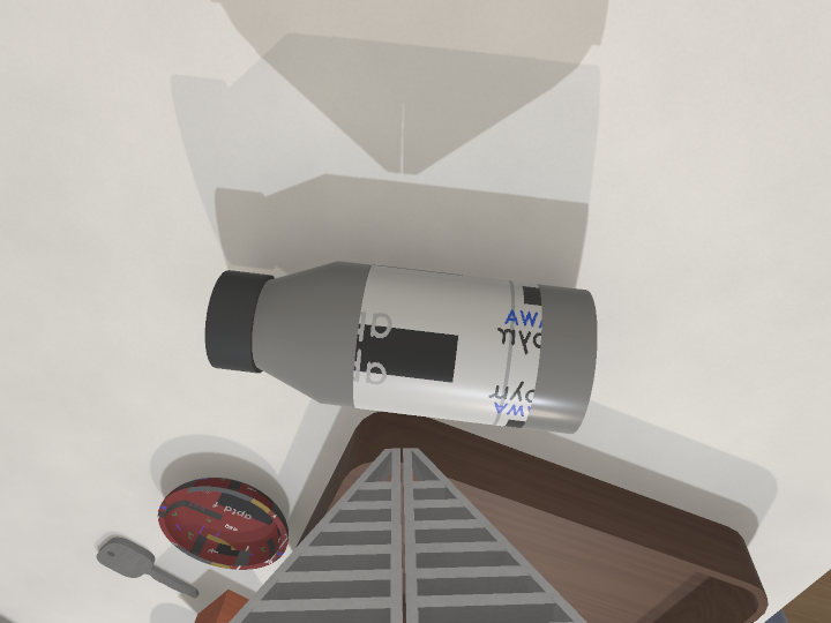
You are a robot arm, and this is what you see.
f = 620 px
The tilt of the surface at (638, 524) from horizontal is 90°.
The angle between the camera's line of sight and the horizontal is 56°.
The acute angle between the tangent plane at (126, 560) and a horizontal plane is 0°.
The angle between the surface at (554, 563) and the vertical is 90°.
